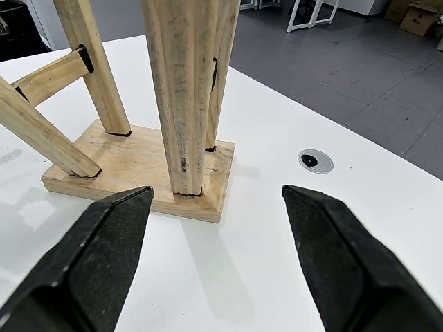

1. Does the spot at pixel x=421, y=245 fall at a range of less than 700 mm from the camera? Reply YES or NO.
YES.
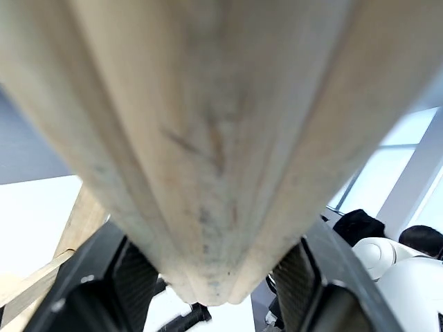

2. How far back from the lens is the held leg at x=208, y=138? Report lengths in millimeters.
38 mm.
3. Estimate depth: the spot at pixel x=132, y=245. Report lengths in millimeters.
61 mm.
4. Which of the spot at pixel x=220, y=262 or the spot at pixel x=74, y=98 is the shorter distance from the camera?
The spot at pixel x=74, y=98.
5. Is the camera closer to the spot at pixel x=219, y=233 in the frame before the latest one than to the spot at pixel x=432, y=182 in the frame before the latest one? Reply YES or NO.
YES.
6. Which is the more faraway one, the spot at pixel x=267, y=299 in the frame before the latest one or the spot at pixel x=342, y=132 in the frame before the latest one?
The spot at pixel x=342, y=132 in the frame before the latest one.
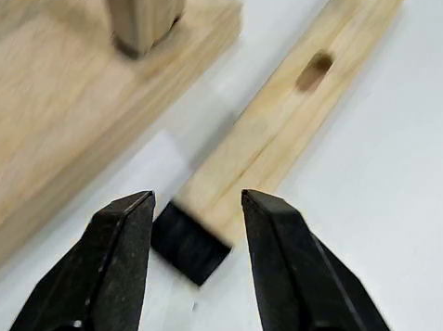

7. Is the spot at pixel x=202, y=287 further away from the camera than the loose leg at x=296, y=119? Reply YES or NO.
NO.
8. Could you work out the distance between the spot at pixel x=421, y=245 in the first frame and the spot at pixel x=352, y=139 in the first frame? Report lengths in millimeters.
212 mm.
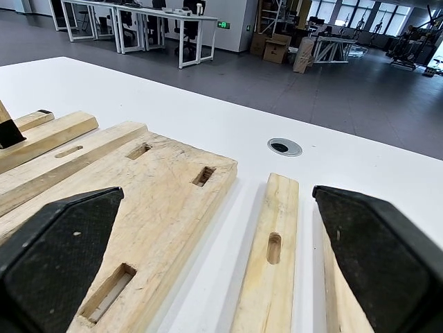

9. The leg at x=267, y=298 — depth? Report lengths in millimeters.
147 mm.
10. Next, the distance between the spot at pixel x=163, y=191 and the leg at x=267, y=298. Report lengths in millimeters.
128 mm.
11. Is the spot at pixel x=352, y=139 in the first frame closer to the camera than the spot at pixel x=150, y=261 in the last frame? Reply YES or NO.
NO.
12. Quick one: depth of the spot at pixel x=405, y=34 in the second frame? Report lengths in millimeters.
31 mm.
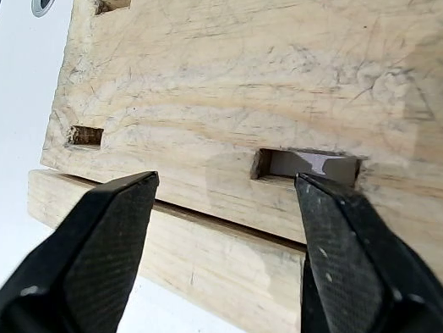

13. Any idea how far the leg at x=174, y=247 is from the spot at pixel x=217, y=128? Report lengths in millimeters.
61 mm.
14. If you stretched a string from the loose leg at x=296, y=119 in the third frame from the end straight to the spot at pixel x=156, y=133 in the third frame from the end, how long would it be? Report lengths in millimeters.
76 mm.
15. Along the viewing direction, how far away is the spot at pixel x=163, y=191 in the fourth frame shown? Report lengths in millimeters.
206 mm.
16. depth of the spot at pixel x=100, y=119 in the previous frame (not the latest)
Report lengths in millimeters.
352 mm.
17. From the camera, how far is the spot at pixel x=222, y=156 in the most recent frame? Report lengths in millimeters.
117 mm.
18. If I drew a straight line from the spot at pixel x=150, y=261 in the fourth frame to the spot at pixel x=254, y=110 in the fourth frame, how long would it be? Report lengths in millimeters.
400 mm.
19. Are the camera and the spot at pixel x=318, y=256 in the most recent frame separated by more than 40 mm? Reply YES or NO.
YES.
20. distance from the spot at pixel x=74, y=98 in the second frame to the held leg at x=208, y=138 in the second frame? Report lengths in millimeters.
23 mm.
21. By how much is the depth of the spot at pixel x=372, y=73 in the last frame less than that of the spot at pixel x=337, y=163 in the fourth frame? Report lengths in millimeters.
250 mm.
